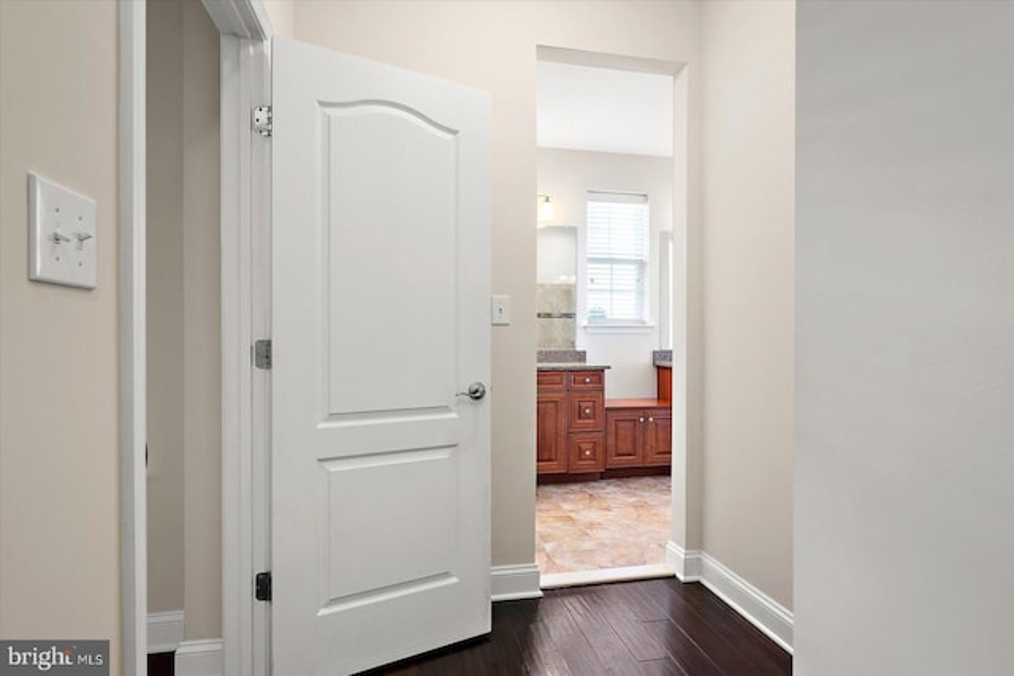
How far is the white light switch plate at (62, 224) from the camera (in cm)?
64.6
